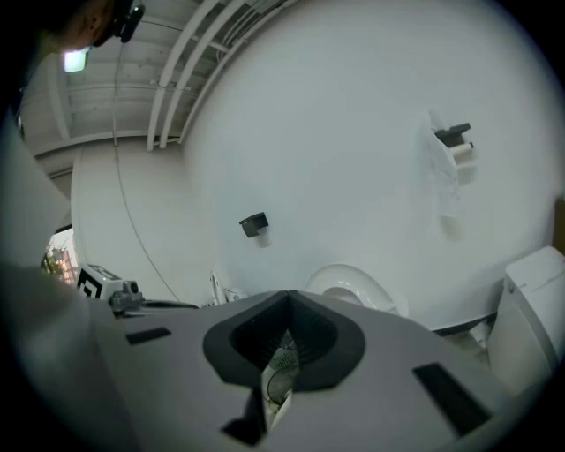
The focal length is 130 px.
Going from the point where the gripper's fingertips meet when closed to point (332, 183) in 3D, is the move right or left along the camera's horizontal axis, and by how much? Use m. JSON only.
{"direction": "right", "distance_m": 0.234}

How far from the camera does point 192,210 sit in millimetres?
1567

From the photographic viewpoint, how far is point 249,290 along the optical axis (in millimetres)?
1326

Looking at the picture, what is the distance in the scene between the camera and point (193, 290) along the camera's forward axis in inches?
52.85

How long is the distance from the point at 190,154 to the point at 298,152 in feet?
5.223

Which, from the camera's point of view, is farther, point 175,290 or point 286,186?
point 175,290

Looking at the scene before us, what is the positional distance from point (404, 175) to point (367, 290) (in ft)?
1.602

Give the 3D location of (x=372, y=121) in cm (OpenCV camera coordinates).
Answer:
(37.7, -45.4, 43.6)

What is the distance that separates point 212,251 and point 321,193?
159.3 cm

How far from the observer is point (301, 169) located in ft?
2.256

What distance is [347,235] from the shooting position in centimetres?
64.3

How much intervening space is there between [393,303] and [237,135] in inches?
49.98

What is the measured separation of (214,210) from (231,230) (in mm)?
342

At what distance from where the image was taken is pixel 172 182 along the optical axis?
4.668ft

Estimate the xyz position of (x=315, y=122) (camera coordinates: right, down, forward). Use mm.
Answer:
(149, -520, 571)

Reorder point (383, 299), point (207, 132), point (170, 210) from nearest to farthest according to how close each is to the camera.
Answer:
point (383, 299) → point (207, 132) → point (170, 210)

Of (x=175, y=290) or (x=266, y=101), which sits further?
(x=175, y=290)

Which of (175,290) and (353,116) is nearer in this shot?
(353,116)

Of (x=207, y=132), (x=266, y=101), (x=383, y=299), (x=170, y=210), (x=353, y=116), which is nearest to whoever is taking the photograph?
(x=383, y=299)

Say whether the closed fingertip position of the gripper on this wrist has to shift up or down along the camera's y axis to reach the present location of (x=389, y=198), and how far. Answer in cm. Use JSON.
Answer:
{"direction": "up", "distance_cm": 16.9}

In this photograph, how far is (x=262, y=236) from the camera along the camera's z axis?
0.990m

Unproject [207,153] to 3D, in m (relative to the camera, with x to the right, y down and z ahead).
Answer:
(-0.801, -0.731, 1.150)

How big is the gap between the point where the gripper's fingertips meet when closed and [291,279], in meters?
0.906

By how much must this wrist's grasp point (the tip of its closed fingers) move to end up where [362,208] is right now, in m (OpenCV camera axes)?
(0.363, -0.127, 0.465)

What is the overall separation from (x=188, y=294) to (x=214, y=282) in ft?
2.235

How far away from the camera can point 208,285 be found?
149.0cm

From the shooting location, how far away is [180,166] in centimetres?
152.6
